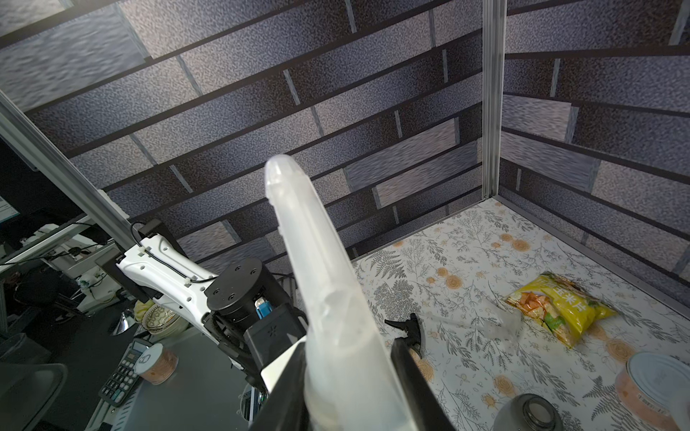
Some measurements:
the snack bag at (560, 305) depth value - 46.3 centimeters
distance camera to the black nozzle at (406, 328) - 54.6 centimeters
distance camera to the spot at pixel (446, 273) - 63.8 centimeters
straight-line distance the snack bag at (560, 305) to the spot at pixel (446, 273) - 22.9 centimeters
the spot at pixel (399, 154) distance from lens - 69.8 centimeters
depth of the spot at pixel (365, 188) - 72.0 centimeters
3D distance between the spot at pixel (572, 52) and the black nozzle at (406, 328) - 62.4 centimeters
